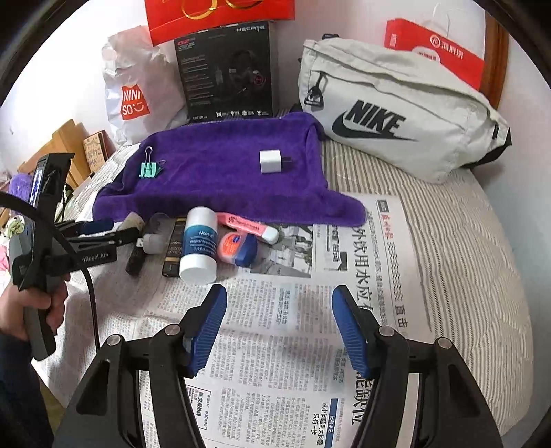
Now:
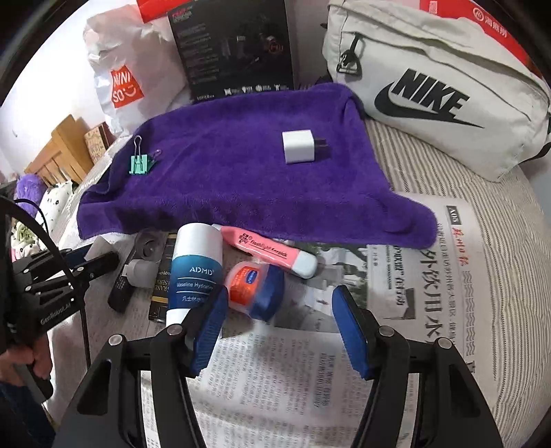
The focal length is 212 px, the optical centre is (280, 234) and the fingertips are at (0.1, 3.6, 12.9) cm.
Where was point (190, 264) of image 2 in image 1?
[198, 230]
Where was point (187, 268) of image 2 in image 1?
[196, 232]
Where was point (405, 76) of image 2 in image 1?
[355, 105]
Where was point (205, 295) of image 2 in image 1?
[208, 248]
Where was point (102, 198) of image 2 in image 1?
[118, 193]
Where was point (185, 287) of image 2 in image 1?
[195, 242]
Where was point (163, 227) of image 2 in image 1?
[171, 214]
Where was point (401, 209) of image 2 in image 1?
[336, 200]
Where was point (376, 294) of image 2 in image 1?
[318, 254]
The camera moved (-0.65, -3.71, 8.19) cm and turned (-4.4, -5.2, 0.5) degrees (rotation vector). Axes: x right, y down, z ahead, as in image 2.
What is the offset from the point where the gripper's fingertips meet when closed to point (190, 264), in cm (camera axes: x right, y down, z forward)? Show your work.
Same point in image 1: (198, 230)
Lens distortion: small
Without the rotation = (198, 230) rotated by (4.4, 5.2, -0.5) degrees = (219, 215)
Parallax in y = 215 − 264 = -49 px
Pixels from centre = 215 − 234 = -19 px
Depth = (focal length × move down − pixels from centre × move ahead) / parallax = (212 × (-3.71) − (-19) × 8.19) / (-49) = (-786.52 − (-155.61)) / (-49) = -630.91 / (-49) = 12.9 cm
Right of the camera ≈ -5.8 cm
Down from the camera ≈ 2.0 cm
Offset = (right, down, depth) − fingertips = (-5.8, 2.0, 12.9) − (0.1, 3.6, 12.9) = (-5.9, -1.6, 0.0) cm
Between the fingers? no
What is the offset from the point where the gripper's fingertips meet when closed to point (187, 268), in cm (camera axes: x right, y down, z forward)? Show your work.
Same point in image 1: (196, 232)
Lens distortion: small
Without the rotation = (196, 232) rotated by (4.4, 5.2, -0.5) degrees = (217, 217)
Parallax in y = 217 − 268 = -51 px
Pixels from centre = 217 − 234 = -17 px
Depth = (focal length × move down − pixels from centre × move ahead) / parallax = (212 × (-3.71) − (-17) × 8.19) / (-51) = (-786.52 − (-139.23)) / (-51) = -647.29 / (-51) = 12.7 cm
Right of the camera ≈ -6.0 cm
Down from the camera ≈ 2.2 cm
Offset = (right, down, depth) − fingertips = (-6.0, 2.2, 12.7) − (0.1, 3.6, 12.9) = (-6.1, -1.4, -0.2) cm
Between the fingers? no
